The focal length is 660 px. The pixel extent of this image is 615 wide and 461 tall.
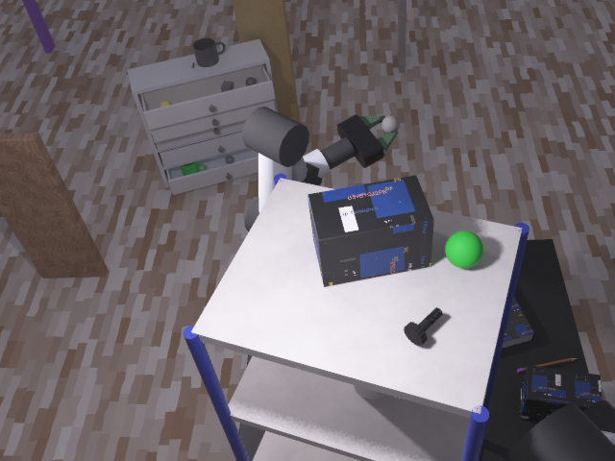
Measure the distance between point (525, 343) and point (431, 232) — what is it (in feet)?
2.267

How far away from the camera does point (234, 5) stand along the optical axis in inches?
106.34

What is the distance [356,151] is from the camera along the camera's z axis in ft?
4.741

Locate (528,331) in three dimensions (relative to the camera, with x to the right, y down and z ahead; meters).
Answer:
(0.420, 0.192, 1.239)

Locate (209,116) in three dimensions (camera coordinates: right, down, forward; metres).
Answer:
(-0.391, -0.458, 2.693)

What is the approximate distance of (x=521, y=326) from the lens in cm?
125.0

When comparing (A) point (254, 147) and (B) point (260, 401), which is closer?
(B) point (260, 401)

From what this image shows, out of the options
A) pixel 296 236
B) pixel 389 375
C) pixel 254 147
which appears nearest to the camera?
pixel 389 375

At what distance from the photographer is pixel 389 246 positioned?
2.195ft

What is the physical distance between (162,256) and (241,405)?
6.479 ft

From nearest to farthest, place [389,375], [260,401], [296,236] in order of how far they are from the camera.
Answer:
[389,375], [296,236], [260,401]

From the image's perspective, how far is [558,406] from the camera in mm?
1094

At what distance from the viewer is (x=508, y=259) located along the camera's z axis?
70.2 cm

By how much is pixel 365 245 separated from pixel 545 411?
2.111ft

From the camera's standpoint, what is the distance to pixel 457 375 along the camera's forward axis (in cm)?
61.8

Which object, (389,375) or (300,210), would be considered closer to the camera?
(389,375)

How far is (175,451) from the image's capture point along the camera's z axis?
2160 millimetres

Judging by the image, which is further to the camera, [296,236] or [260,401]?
[260,401]

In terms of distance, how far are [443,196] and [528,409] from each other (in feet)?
5.746

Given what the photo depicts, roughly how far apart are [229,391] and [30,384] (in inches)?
27.93

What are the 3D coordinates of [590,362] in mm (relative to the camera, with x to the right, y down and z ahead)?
(966, 451, 2218)

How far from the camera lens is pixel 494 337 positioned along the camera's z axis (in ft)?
2.102

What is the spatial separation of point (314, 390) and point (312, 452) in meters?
0.180
